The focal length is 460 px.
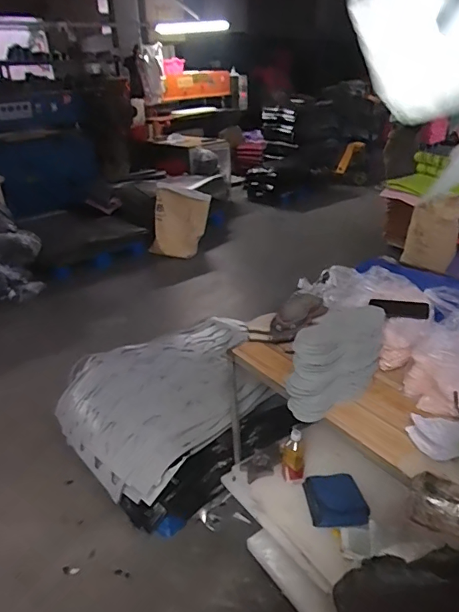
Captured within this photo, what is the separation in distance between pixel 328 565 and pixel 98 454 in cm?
76.1

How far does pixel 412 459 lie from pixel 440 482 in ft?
0.78

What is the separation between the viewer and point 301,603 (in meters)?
1.24

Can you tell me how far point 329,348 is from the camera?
1.04 meters

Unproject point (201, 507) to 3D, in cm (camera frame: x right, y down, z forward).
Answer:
(-9.6, 69.8, 159.3)

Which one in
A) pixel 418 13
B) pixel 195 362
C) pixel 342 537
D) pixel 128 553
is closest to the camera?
pixel 418 13

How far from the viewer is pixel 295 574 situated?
4.203 ft

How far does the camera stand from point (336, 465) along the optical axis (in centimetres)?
154.1

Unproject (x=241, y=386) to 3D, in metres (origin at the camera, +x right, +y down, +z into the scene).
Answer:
(0.043, 0.277, 1.589)

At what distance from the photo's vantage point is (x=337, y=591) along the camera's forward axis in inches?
34.61

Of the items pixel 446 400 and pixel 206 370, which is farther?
pixel 206 370

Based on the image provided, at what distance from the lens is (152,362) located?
69.60 inches

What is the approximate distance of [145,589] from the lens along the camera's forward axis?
141.5 centimetres

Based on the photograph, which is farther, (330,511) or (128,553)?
(128,553)

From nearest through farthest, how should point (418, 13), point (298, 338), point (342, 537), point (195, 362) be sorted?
1. point (418, 13)
2. point (298, 338)
3. point (342, 537)
4. point (195, 362)

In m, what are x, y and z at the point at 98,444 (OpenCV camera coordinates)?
(-0.427, 0.449, 1.494)

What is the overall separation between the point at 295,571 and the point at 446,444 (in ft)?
1.95

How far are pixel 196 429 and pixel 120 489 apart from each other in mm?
286

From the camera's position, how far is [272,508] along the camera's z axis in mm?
1360

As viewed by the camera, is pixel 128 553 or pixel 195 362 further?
pixel 195 362

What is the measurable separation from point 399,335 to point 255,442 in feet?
2.33

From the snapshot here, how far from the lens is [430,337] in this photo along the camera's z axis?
43.66 inches

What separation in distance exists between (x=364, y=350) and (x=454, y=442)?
27.6cm
